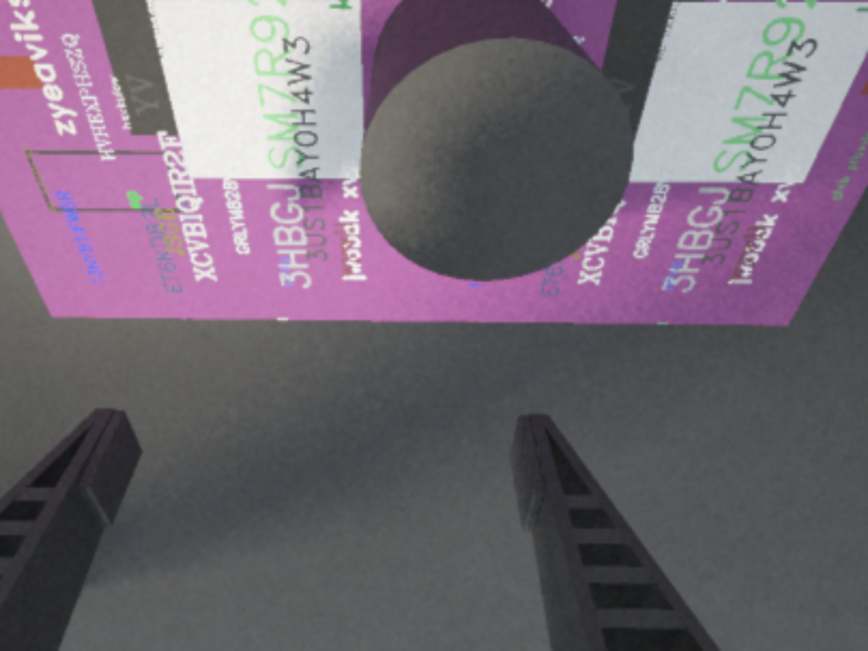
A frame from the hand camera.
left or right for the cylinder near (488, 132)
I'd say right.

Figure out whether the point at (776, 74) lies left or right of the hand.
Going by the photo, right.

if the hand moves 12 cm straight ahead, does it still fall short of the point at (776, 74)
No.

